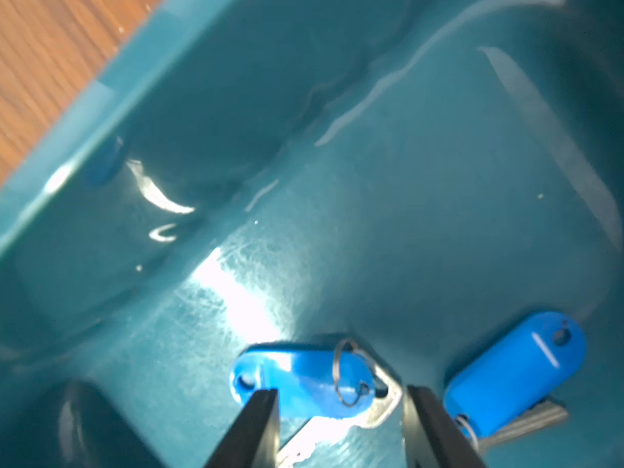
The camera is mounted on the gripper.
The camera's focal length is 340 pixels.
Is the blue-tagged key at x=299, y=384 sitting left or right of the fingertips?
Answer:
To line up with the blue-tagged key at x=299, y=384, the gripper must shift left.
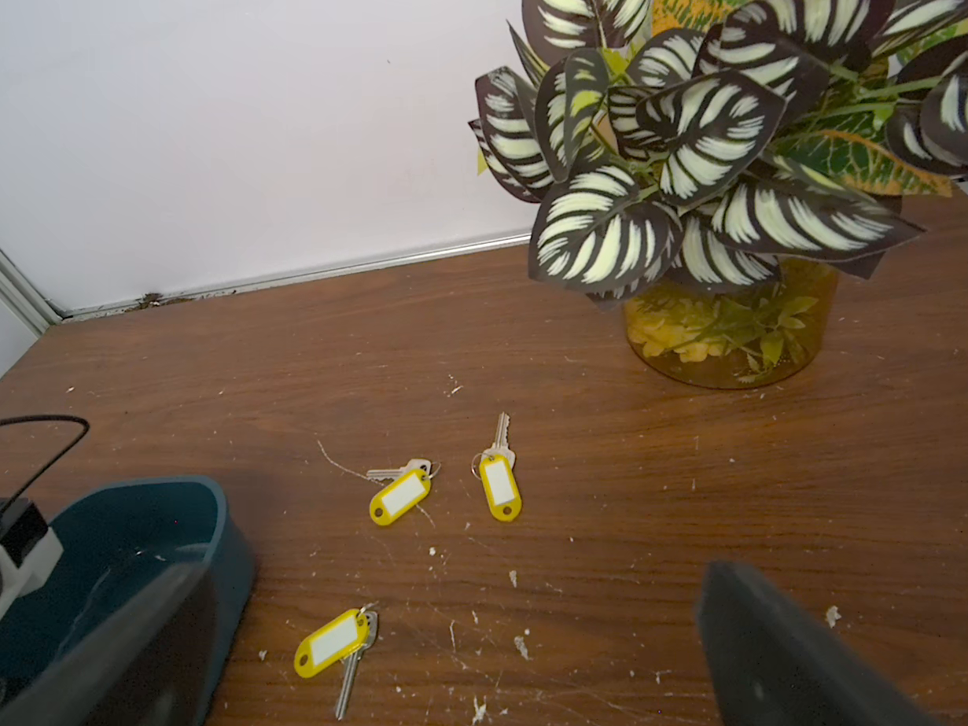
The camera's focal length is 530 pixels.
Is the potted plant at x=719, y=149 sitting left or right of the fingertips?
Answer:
To line up with the potted plant at x=719, y=149, the gripper must shift right.
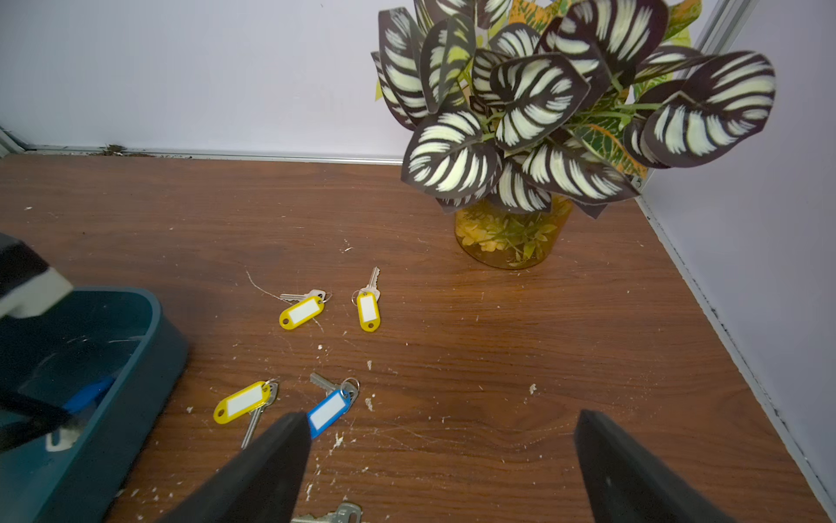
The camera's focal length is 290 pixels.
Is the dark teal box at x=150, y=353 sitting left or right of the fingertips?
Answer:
To line up with the dark teal box at x=150, y=353, the gripper must shift left.
